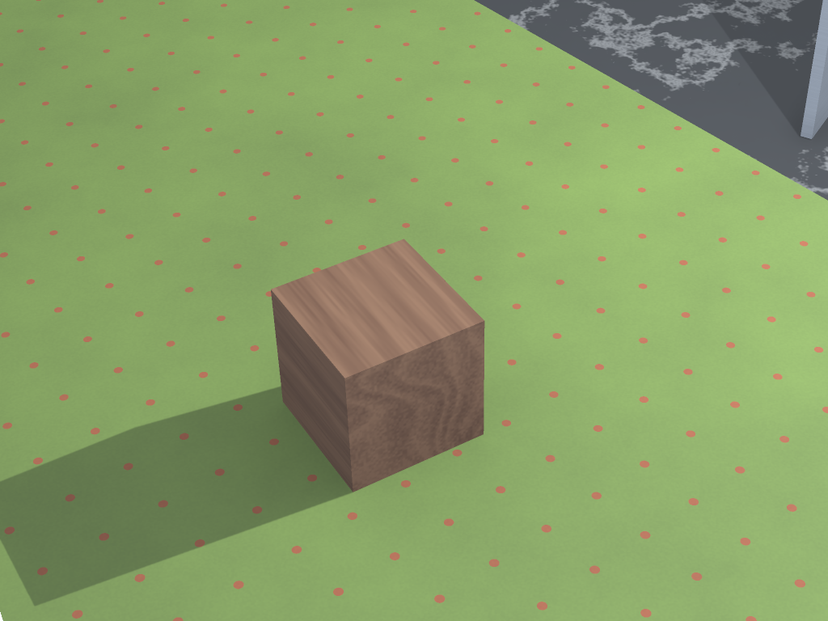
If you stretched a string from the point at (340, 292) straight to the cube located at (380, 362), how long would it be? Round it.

Around 3 centimetres

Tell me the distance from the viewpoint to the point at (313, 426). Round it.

Around 39 centimetres

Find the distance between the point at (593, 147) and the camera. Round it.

Around 49 centimetres

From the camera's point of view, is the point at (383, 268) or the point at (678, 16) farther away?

The point at (678, 16)

